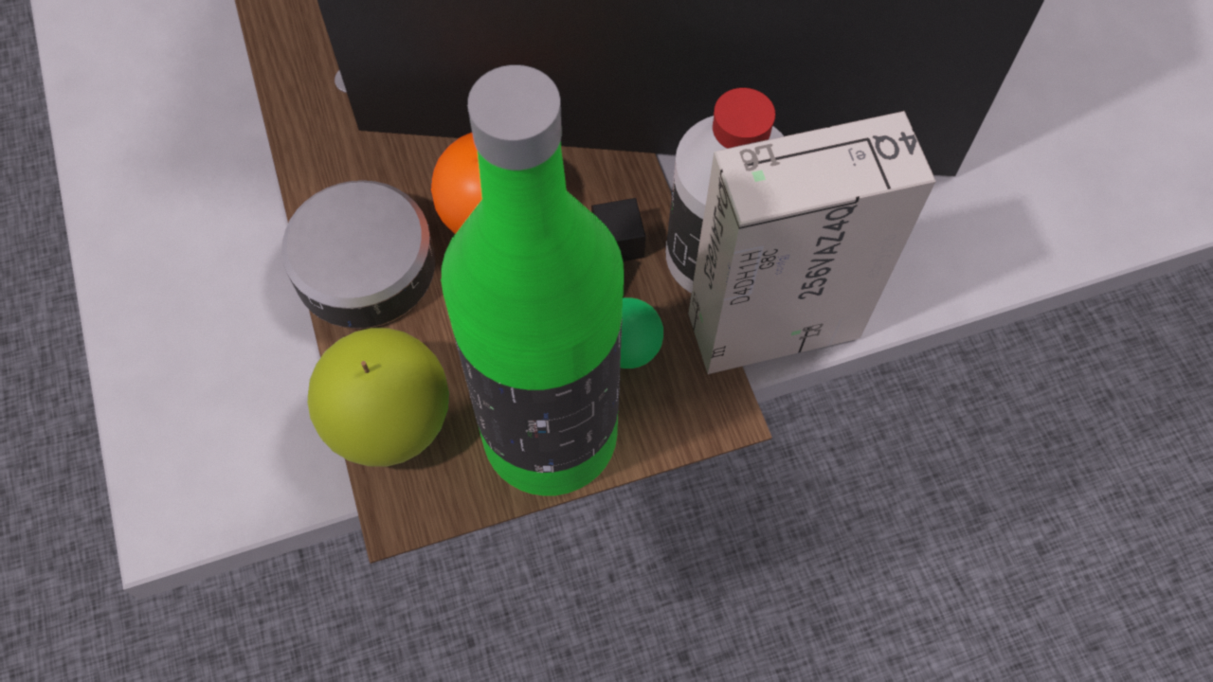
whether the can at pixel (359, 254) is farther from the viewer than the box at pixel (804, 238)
Yes

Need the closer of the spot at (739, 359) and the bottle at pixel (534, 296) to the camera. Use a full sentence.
Depth-wise, of the spot at (739, 359) and the bottle at pixel (534, 296), the nearer is the bottle at pixel (534, 296).

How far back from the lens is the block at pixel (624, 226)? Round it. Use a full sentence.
The image puts the block at pixel (624, 226) at a depth of 26 inches.

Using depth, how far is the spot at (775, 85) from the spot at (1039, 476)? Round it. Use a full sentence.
The estimated distance from the spot at (1039, 476) to the spot at (775, 85) is 43 inches.

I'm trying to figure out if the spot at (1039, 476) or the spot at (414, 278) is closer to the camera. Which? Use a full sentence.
Of the spot at (414, 278) and the spot at (1039, 476), the one nearer the lens is the spot at (414, 278).

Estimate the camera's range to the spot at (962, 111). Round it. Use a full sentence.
From the look of it, the spot at (962, 111) is 26 inches from the camera.

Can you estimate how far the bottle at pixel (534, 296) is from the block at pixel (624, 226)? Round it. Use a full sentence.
The straight-line distance between the block at pixel (624, 226) and the bottle at pixel (534, 296) is 9 inches.

